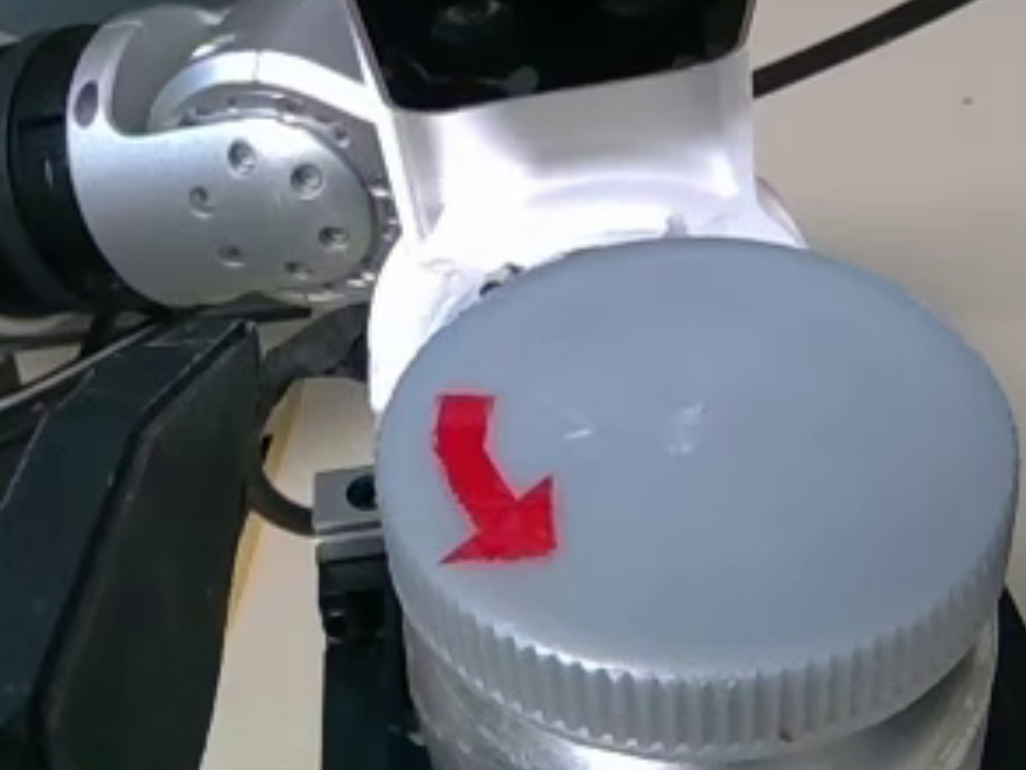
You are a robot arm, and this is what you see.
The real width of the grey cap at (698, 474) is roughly 4.7 centimeters.
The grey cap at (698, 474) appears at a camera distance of 10.2 centimeters.
